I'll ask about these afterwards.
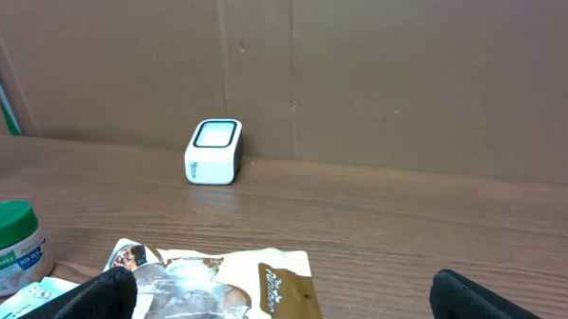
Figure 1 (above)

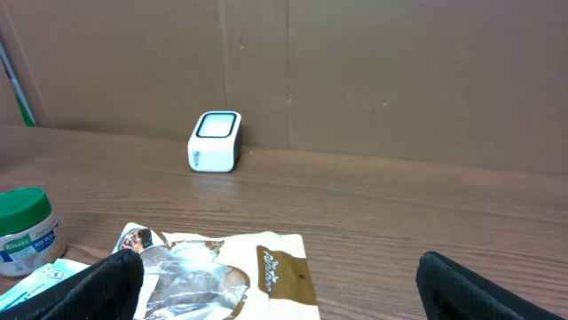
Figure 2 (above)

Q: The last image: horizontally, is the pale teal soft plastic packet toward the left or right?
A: left
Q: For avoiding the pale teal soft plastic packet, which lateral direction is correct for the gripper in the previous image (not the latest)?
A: right
